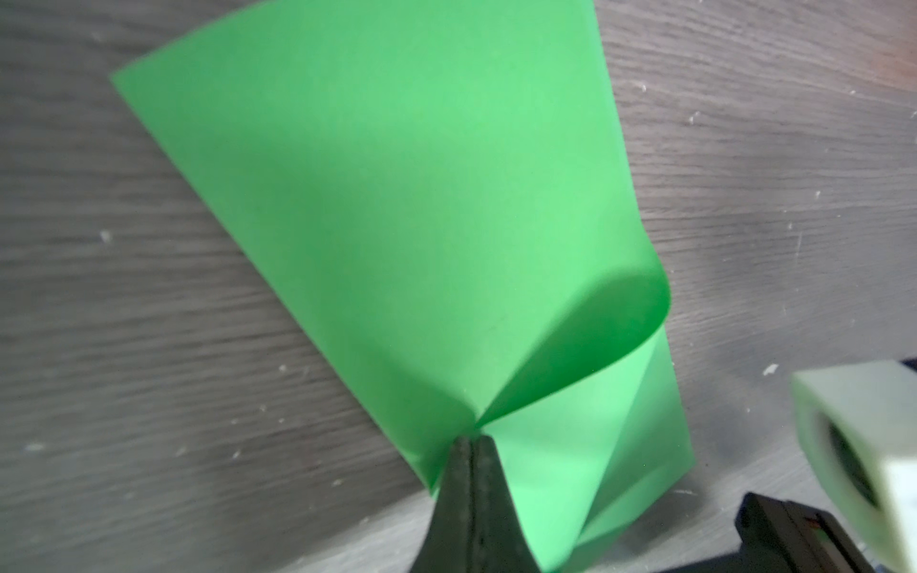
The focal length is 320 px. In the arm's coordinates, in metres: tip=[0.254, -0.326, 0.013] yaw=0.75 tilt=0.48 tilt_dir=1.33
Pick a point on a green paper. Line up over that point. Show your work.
Green paper: at (396, 142)
Spot straight below the gripper: (462, 454)
Gap right in the picture ~ -0.016 m
Gap up in the picture ~ 0.082 m
Picture right, in the arm's axes = (cos(yaw), sin(yaw)) = (cos(0.75), sin(0.75)) = (0.732, 0.682)
Picture up, in the arm's axes = (-sin(yaw), cos(yaw)) = (-0.682, 0.732)
Move = gap right * picture right + gap up * picture up = -0.016 * (0.732, 0.682) + 0.082 * (-0.682, 0.732) = (-0.068, 0.049) m
Target = tip + move = (0.254, -0.326) + (-0.068, 0.049) = (0.186, -0.277) m
Length of the move = sqrt((-0.068)**2 + 0.049**2) = 0.084 m
Lined up already (within 0.02 m)? 0.084 >= 0.02, so no
